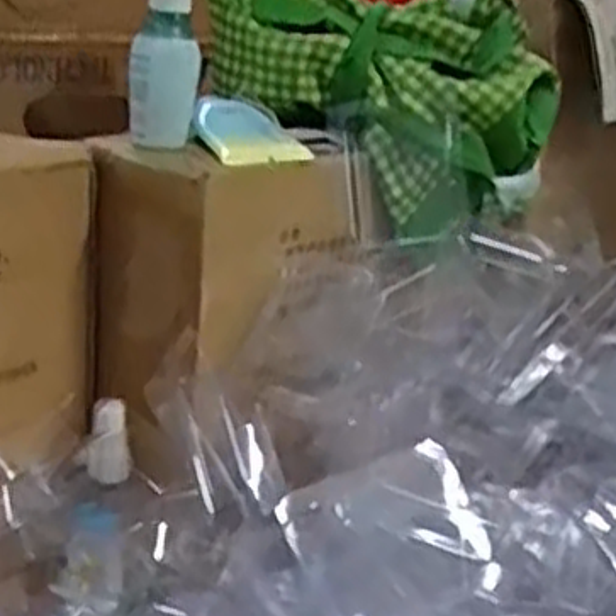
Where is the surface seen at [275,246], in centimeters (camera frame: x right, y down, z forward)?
(-1.9, -3.5, 65.0)

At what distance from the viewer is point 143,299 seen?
637 mm

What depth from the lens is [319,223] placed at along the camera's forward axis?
67.4 centimetres

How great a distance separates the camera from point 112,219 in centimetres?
63.7

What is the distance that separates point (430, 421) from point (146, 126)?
23.8 cm

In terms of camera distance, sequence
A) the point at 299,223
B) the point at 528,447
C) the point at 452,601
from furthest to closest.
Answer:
the point at 299,223
the point at 528,447
the point at 452,601

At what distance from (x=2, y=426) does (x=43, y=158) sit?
0.482ft

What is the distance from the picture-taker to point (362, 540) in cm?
52.6

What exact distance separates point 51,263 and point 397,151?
0.22 meters

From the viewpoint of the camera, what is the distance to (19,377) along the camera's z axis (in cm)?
61.3

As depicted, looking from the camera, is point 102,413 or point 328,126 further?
point 328,126

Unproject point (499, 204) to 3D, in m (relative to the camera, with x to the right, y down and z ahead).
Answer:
(0.115, -0.062, 0.697)

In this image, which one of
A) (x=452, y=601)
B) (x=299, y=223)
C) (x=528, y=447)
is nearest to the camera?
(x=452, y=601)

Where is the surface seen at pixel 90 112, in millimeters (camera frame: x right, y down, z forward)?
(-166, -149, 865)

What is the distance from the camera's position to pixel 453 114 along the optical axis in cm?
68.3

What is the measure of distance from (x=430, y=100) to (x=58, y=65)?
0.30 metres

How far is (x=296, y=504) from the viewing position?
52.3 centimetres

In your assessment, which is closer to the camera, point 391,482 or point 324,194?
point 391,482

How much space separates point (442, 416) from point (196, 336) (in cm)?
13.6

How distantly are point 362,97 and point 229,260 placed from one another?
14.9 cm

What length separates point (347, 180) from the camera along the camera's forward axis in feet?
2.24

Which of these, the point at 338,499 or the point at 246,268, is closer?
the point at 338,499

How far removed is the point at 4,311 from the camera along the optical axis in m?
0.59
